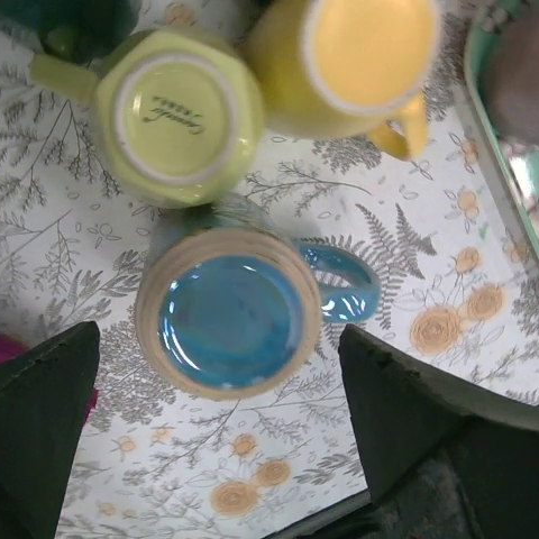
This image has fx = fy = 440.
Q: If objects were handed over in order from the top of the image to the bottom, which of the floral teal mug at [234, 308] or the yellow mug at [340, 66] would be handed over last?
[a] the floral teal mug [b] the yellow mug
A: a
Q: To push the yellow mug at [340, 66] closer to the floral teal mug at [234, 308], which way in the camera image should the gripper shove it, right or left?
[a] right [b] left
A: b
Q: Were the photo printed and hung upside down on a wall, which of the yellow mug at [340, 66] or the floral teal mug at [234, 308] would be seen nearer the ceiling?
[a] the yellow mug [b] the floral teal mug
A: b
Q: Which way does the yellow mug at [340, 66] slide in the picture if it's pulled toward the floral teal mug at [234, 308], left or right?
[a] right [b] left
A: b
